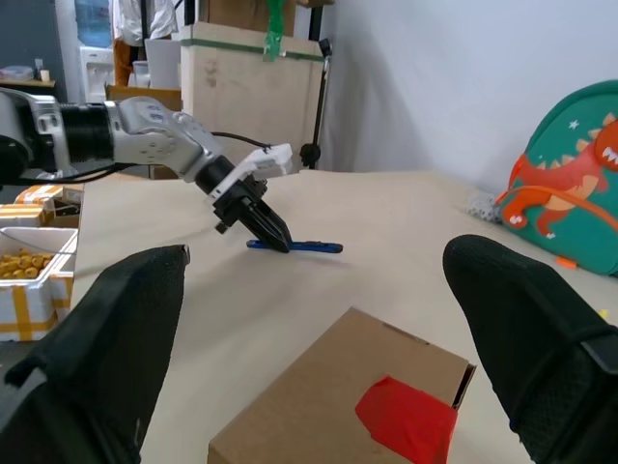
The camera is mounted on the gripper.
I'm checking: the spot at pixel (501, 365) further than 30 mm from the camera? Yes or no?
yes
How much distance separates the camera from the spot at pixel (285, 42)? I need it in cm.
Estimated at 102.3 cm.
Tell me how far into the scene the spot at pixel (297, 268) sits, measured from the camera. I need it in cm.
It's about 45.0 cm away.
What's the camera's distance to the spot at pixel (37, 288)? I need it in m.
Somewhere near 1.031 m.
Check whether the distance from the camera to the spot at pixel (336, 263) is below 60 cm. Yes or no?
yes
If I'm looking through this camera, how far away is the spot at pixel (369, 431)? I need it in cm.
Roughly 17.7 cm from the viewpoint.
